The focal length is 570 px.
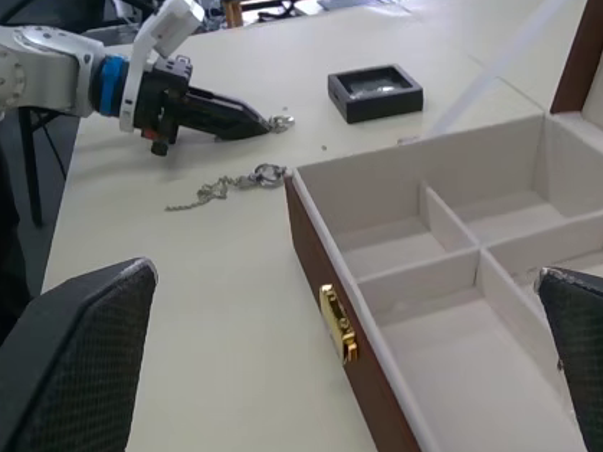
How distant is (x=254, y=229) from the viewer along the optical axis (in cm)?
37.0

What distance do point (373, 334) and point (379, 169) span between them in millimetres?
142

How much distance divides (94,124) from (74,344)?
509 millimetres

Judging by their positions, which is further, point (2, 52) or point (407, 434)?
point (2, 52)

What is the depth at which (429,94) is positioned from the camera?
0.517 meters

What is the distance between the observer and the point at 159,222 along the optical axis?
389mm

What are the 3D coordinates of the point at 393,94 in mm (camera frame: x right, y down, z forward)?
(77, -111, 478)

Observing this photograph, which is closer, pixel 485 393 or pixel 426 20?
pixel 485 393

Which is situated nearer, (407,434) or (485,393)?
(407,434)

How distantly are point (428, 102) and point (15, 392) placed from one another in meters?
0.481

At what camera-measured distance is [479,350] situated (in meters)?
0.263

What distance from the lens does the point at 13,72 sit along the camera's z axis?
415 mm

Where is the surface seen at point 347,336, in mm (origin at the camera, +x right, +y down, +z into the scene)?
(18, 44, 225)

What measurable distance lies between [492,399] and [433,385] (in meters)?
0.026

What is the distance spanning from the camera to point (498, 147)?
1.127ft

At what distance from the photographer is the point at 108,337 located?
77 mm

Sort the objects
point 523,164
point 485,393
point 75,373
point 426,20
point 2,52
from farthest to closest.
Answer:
point 426,20 → point 2,52 → point 523,164 → point 485,393 → point 75,373

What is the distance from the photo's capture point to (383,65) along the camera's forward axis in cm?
57.9

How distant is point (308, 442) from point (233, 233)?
6.46 inches

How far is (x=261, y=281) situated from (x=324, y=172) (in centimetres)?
7.3

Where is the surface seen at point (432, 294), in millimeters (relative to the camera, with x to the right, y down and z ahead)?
(67, 36, 291)

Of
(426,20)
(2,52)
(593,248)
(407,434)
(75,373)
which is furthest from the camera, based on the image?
(426,20)

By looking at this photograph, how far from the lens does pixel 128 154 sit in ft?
1.555
